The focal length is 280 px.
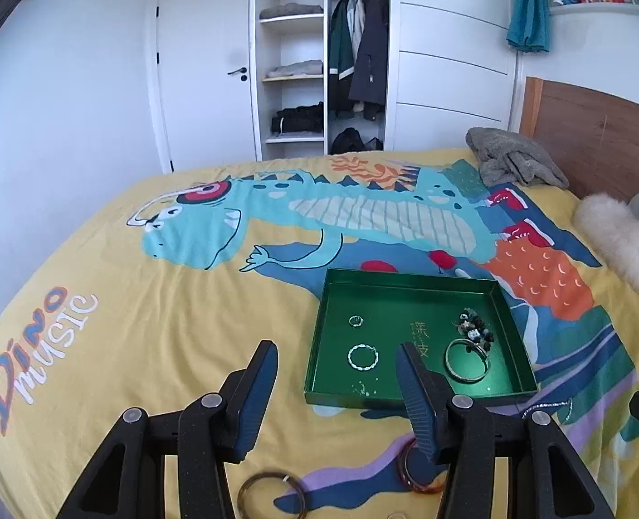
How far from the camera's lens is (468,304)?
1.360 feet

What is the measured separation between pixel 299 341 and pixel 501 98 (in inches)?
64.55

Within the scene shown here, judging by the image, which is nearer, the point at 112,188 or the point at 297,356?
the point at 297,356

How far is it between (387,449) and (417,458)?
0.121ft

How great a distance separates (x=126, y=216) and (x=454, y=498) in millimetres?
1009

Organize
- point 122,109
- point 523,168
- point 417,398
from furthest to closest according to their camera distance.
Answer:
point 122,109 → point 523,168 → point 417,398

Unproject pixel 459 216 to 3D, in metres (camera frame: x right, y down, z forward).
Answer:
(0.355, -0.113, 0.644)

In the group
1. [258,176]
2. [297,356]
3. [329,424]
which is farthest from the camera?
[258,176]

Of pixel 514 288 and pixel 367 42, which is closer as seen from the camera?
pixel 514 288

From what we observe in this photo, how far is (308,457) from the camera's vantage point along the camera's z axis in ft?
0.811

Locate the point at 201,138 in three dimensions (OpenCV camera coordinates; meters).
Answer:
(-0.987, -1.009, 2.022)

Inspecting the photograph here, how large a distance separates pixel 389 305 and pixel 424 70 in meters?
1.342

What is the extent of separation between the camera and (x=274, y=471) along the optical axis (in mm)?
234

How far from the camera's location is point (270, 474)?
0.754 ft

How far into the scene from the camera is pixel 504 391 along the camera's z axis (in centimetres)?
28.3

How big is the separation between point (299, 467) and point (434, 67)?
1.626 m

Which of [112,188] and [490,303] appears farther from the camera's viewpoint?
[112,188]

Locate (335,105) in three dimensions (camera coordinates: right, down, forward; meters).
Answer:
(0.080, -0.865, 1.399)

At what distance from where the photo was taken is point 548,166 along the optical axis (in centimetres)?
62.0

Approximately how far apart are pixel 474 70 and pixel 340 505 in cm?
173.5

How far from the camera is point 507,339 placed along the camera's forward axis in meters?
0.346

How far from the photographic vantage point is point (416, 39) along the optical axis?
40.66 inches

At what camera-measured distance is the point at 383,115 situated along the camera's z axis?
4.630 ft
